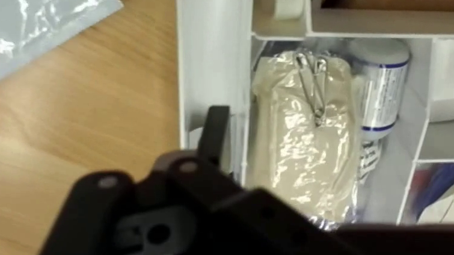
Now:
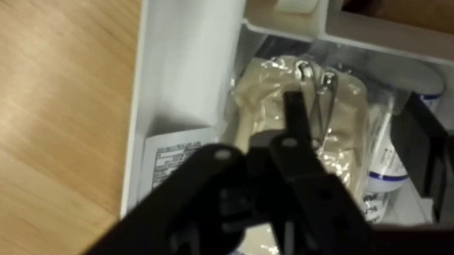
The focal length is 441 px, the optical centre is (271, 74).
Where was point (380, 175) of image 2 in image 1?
[371, 128]
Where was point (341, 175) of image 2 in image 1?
[341, 133]
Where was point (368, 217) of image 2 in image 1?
[369, 161]
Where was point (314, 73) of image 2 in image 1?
[309, 61]
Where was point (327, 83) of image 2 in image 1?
[320, 67]
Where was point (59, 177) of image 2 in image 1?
hidden
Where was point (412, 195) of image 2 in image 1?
[398, 137]
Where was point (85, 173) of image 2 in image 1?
[142, 170]
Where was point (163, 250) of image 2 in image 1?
on the gripper
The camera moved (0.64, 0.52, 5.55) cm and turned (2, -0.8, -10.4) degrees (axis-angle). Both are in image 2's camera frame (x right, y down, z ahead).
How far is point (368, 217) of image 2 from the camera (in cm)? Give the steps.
In image 1: (369, 161)
Lens distortion: small
Corrected for the turn = (369, 161) rotated by (-2, 0.8, 10.4) degrees = (357, 194)
Shift in y = 194 - 217 = -23 px
Pixels from centre = 194 - 74 = 120 px
Depth = (focal length × move down - pixels from centre × move ahead) / shift = (441 × 0.52 - 120 × 5.55) / (-23) = (229.32 - 666) / (-23) = -436.68 / (-23) = 19.0 cm
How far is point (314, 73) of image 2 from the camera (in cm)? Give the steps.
In image 1: (309, 61)
Lens distortion: small
Corrected for the turn = (309, 61) rotated by (-2, 0.8, 10.4) degrees = (316, 84)
Shift in y = 84 - 73 = 11 px
Pixels from centre = 84 - 74 = 10 px
Depth = (focal length × move down - pixels from centre × move ahead) / shift = (441 × 0.52 - 10 × 5.55) / 11 = (229.32 - 55.5) / 11 = 173.82 / 11 = 15.8 cm
